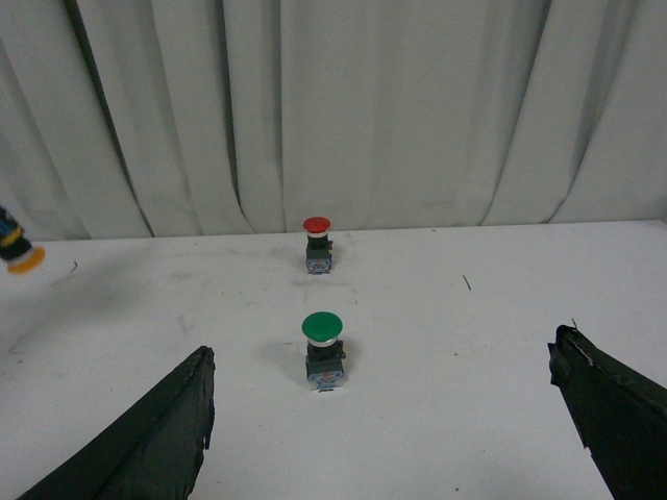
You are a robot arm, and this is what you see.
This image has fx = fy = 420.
Prompt: Determine whether the yellow button at (19, 253) is within 22 centimetres of the end-effector fingertips.
A) Yes B) No
Response: B

